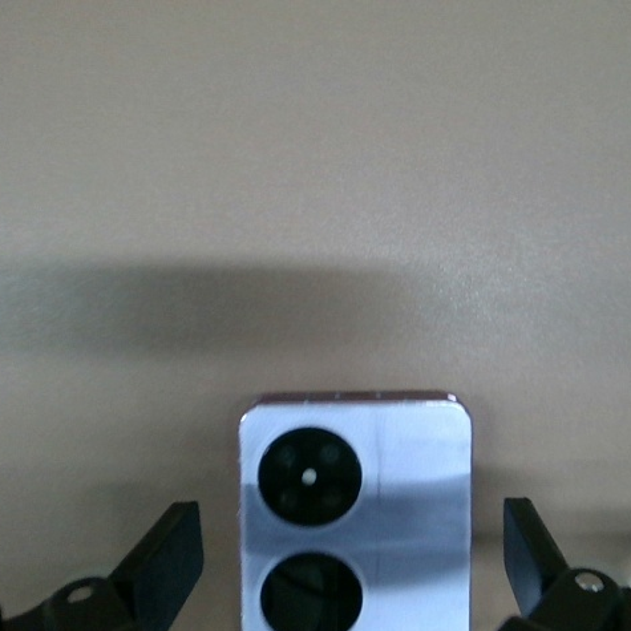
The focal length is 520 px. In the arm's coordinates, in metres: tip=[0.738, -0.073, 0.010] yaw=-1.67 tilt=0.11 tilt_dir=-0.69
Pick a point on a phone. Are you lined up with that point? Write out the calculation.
Phone: at (355, 490)
Going straight down, the gripper lands at: (353, 508)
Error right in the picture ≈ 0.001 m
Error up in the picture ≈ 0.006 m
Picture right, in the arm's axes = (cos(yaw), sin(yaw)) = (cos(-1.67), sin(-1.67)) = (-0.099, -0.995)
Picture up, in the arm's axes = (-sin(yaw), cos(yaw)) = (0.995, -0.099)
Move = error right × picture right + error up × picture up = 0.001 × (-0.099, -0.995) + 0.006 × (0.995, -0.099) = (0.006, -0.002) m
Target = tip + move = (0.738, -0.073) + (0.006, -0.002) = (0.744, -0.075) m
Distance to move = √(0.006² + (-0.002)²) = 0.006 m
Lined up (within 0.02 m)? 0.006 < 0.02, so yes
